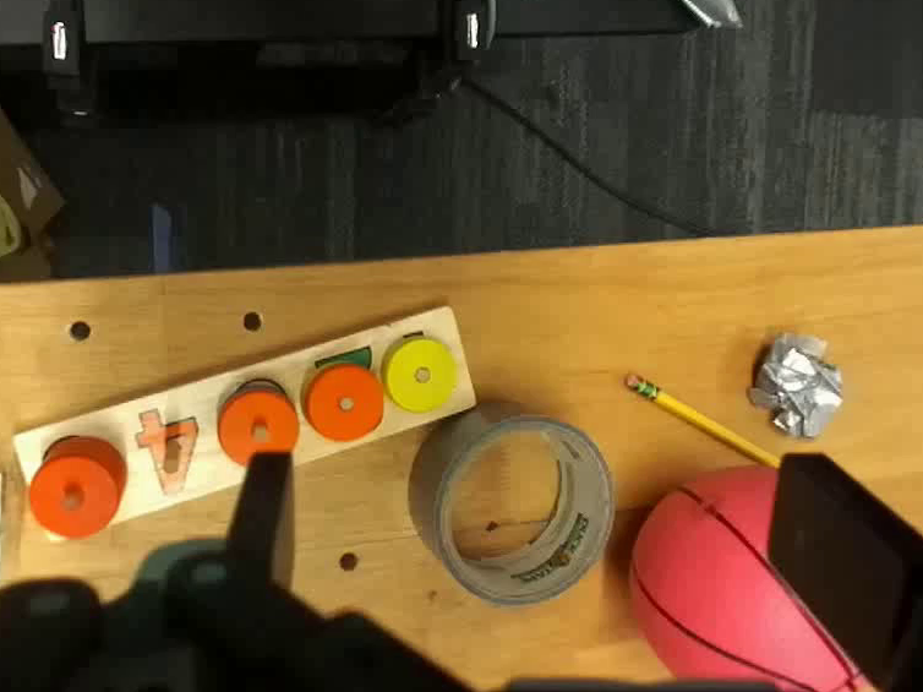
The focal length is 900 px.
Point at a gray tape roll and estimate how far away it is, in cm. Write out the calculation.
Location: (518, 578)
Edge pixels: (440, 426), (586, 572)
Apparent size = √((586 - 440)² + (572 - 426)²) = 206 px
Actual size ≈ 9.8 cm
Depth = focal length × actual size / apparent size = 900 × 9.8 / 206 = 42.8 cm
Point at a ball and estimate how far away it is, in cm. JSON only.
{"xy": [731, 627], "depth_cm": 39.0}
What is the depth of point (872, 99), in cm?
153.1
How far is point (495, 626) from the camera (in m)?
0.479
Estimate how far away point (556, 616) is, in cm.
48.6
